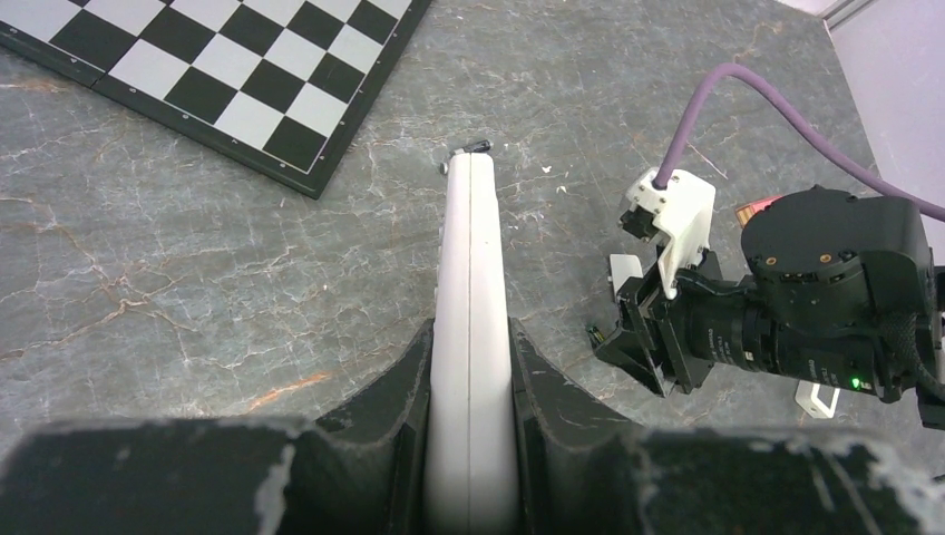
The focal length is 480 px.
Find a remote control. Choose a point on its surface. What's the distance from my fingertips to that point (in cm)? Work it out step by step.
Where the fingertips would meet: at (474, 329), depth ≈ 14.9 cm
Remote control: at (470, 245), depth ≈ 12.7 cm
Forward = object depth − fingertip depth = 12.7 − 14.9 = -2.2 cm
Right of the fingertips ≈ -0.1 cm
Down from the fingertips ≈ -2.5 cm
Straight-line distance = √(forward² + right² + down²) = √((-2.2)² + (-0.1)² + (-2.5)²) = 3.3 cm
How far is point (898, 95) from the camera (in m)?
0.735
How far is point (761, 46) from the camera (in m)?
0.696
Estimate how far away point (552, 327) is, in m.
0.422
